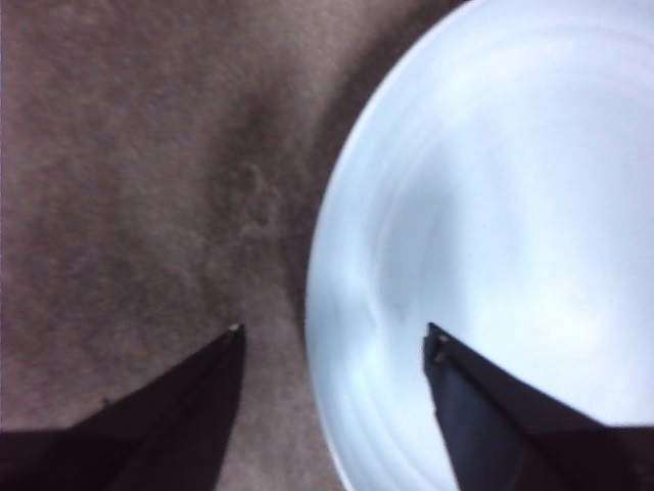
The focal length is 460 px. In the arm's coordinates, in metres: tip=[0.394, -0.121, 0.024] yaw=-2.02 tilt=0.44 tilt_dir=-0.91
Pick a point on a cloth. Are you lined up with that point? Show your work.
Cloth: at (176, 130)
Spot straight below the gripper: (334, 340)
Error right in the image ≈ -0.045 m
Error up in the image ≈ 0.061 m
Image right, in the arm's axes = (cos(yaw), sin(yaw)) = (cos(-2.02), sin(-2.02)) = (-0.434, -0.901)
Image up, in the arm's axes = (-sin(yaw), cos(yaw)) = (0.901, -0.434)
Move = error right × image right + error up × image up = -0.045 × (-0.434, -0.901) + 0.061 × (0.901, -0.434) = (0.074, 0.014) m
Target = tip + move = (0.394, -0.121) + (0.074, 0.014) = (0.468, -0.107) m
Length of the move = √(0.074² + 0.014²) = 0.075 m
Lined up (within 0.02 m)? 0.075 ≥ 0.02, so no
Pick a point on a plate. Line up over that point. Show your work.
Plate: at (486, 212)
Spot straight below the gripper: (334, 340)
Error right in the image ≈ 0.053 m
Error up in the image ≈ 0.038 m
Image right, in the arm's axes = (cos(yaw), sin(yaw)) = (cos(-2.02), sin(-2.02)) = (-0.434, -0.901)
Image up, in the arm's axes = (-sin(yaw), cos(yaw)) = (0.901, -0.434)
Move = error right × image right + error up × image up = 0.053 × (-0.434, -0.901) + 0.038 × (0.901, -0.434) = (0.011, -0.064) m
Target = tip + move = (0.394, -0.121) + (0.011, -0.064) = (0.405, -0.185) m
Length of the move = √(0.011² + (-0.064)²) = 0.065 m
Already lined up (within 0.02 m)? 0.065 ≥ 0.02, so no
